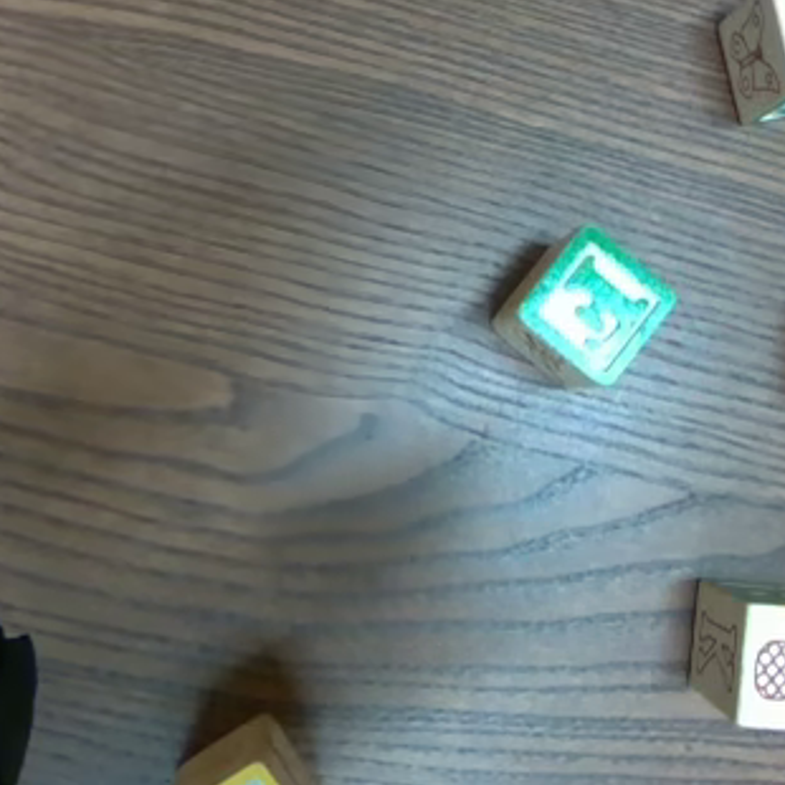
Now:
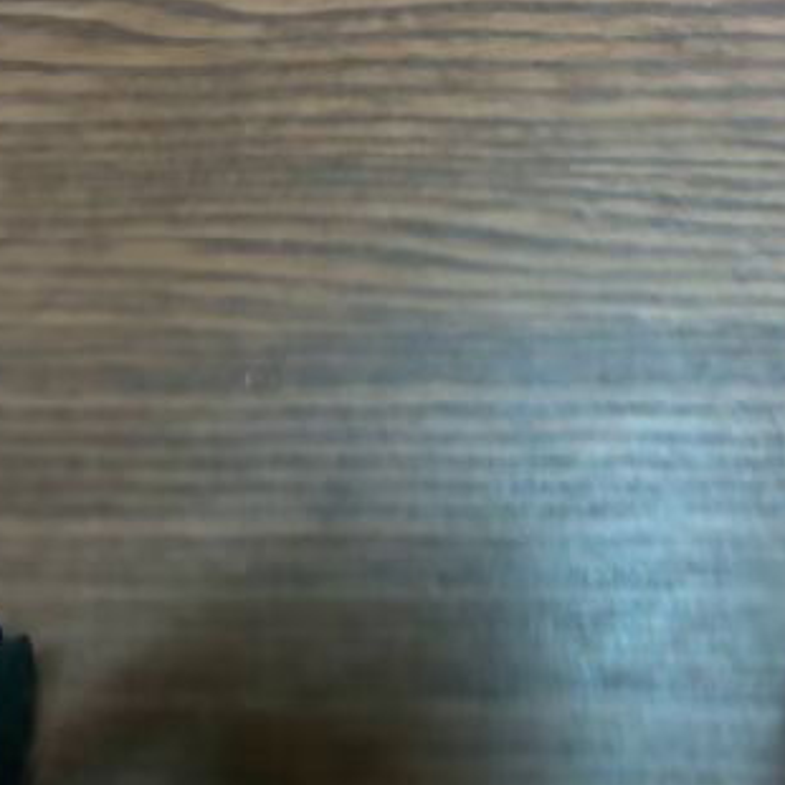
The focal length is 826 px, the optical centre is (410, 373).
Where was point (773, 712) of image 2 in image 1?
out of view
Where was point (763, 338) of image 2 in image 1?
out of view
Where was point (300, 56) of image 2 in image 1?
out of view
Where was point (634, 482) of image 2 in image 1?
out of view
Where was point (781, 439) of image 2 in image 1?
out of view
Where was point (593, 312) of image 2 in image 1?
out of view
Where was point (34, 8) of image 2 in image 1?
out of view
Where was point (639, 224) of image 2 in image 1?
out of view
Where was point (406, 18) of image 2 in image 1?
out of view
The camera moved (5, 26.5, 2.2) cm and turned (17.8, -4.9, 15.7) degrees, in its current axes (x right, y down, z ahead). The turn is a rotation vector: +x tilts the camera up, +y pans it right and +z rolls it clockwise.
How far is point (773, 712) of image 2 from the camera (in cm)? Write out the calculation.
Same point in image 1: out of view, so can't triangulate
Depth ≈ 10.1 cm
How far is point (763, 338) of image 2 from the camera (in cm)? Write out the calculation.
Same point in image 1: out of view, so can't triangulate
Depth ≈ 11.8 cm
